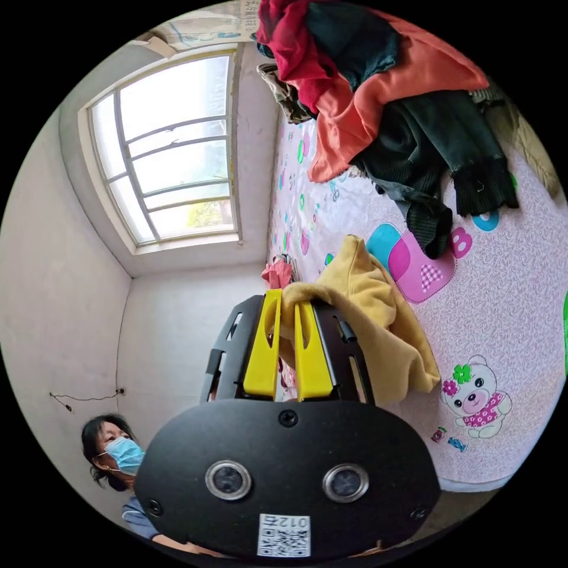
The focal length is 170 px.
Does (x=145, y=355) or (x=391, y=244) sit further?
(x=145, y=355)

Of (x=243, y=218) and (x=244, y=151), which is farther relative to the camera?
(x=243, y=218)

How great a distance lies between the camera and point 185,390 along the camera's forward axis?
2.139 metres

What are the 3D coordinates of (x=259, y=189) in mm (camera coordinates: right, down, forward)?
(-392, -1523, 2261)

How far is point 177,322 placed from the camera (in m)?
2.721

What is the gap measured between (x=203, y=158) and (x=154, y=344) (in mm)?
3267

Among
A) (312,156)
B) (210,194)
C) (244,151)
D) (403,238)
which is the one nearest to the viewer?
(403,238)

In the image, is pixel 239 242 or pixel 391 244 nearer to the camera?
pixel 391 244

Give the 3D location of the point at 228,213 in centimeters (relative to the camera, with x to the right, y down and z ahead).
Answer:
(-106.0, -140.1, 280.1)

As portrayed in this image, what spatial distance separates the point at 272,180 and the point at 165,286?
3.009 meters

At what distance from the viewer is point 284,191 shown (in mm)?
1529

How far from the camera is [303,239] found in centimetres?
107.9

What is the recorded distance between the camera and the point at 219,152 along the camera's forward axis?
71.94 inches

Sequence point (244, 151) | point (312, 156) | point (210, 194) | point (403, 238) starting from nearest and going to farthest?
point (403, 238)
point (312, 156)
point (244, 151)
point (210, 194)

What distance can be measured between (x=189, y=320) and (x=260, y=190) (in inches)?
102.09

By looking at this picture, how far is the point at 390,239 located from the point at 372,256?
0.073 m

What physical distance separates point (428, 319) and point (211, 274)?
12.043 ft

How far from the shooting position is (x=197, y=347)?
2562mm

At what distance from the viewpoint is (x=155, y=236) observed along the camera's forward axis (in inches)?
105.18

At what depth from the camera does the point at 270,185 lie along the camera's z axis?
2237 mm

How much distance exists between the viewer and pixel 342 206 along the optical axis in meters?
0.582

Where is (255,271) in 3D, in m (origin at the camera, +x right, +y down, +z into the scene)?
(-0.641, -0.396, 3.594)

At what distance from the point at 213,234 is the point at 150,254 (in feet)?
4.704
